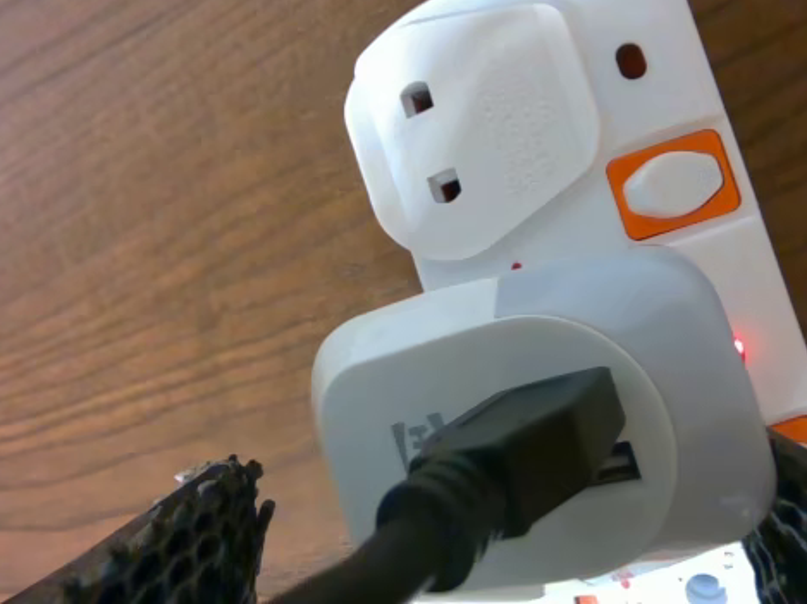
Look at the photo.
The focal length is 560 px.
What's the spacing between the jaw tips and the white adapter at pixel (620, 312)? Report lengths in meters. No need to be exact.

0.04

